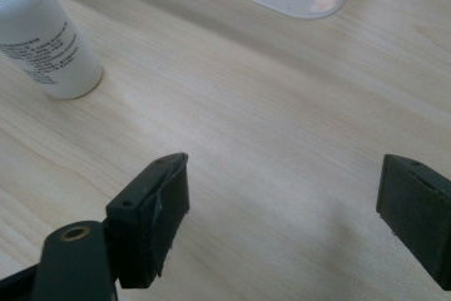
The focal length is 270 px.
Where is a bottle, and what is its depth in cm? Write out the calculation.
Location: (51, 53)
Endpoints: (21, 68), (68, 16)
Apparent size = sqrt((68 - 21)^2 + (68 - 16)^2) = 70 px
Actual size: about 3.1 cm
Depth = focal length * actual size / apparent size = 270 * 3.1 / 70 = 12.0 cm
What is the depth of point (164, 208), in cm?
7.4
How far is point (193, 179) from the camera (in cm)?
12.4
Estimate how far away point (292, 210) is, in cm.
12.0
